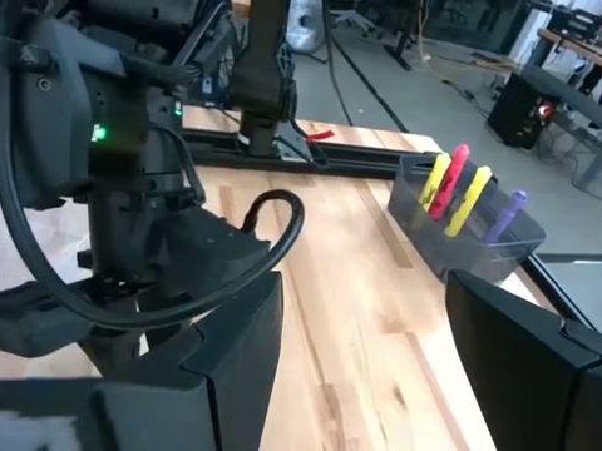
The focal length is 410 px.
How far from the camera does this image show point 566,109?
10.623 feet

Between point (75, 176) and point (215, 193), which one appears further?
point (215, 193)

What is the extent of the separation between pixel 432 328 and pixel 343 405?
14.8 centimetres

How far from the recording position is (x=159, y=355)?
6.6cm

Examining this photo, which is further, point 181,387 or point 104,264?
point 104,264

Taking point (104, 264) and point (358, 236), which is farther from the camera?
point (358, 236)

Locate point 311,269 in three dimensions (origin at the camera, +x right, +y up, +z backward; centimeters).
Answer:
(1.4, -5.2, -48.0)

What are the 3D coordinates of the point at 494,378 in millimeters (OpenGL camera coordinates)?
(39, -31, -80)

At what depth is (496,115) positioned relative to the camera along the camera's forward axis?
3433mm

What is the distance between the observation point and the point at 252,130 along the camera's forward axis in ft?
1.935

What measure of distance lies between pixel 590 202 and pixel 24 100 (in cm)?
346.3

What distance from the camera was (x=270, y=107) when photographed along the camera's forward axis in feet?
1.800

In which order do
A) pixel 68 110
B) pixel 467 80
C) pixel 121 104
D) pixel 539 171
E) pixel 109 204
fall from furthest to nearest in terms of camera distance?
1. pixel 467 80
2. pixel 539 171
3. pixel 109 204
4. pixel 121 104
5. pixel 68 110

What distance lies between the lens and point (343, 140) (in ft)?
2.456

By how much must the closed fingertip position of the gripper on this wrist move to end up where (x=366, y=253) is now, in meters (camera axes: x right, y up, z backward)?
(0.066, -0.019, -0.415)

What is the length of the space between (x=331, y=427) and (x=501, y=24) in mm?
5778

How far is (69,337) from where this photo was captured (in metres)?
0.206

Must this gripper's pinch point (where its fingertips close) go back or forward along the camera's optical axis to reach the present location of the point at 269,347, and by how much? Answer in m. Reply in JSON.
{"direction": "back", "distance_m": 0.018}

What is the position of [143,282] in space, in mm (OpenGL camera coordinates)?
(-93, -34, -250)

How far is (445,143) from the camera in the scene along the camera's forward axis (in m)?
3.043

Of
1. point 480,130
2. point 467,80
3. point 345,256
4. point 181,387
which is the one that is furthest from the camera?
point 467,80

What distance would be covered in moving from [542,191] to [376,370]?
2930 millimetres

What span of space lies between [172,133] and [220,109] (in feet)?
1.686

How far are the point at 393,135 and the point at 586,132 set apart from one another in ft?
10.584

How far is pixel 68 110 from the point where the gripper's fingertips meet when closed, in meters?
0.136

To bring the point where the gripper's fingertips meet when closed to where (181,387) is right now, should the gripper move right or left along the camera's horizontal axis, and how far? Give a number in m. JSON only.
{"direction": "left", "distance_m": 0.034}

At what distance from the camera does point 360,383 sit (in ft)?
1.236
